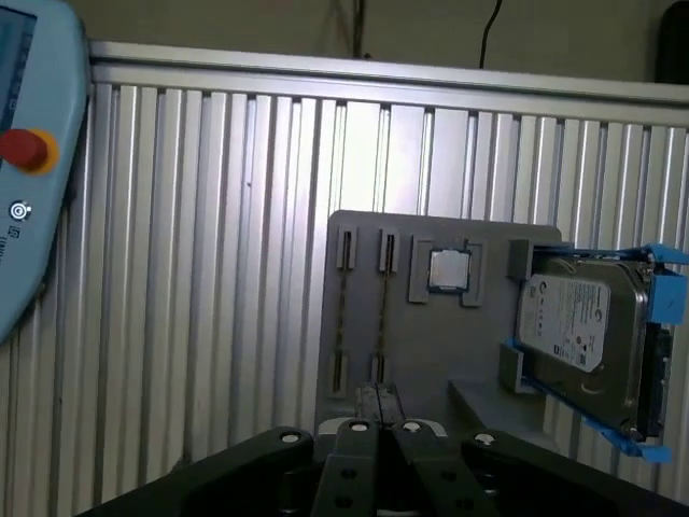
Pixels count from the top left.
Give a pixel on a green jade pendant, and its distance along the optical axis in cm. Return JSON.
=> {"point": null, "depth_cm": null}
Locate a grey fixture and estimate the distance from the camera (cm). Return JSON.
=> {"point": [398, 357], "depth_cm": 37.6}
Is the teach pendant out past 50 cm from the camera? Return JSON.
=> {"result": false}
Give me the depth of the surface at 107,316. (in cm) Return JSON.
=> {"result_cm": 38.6}
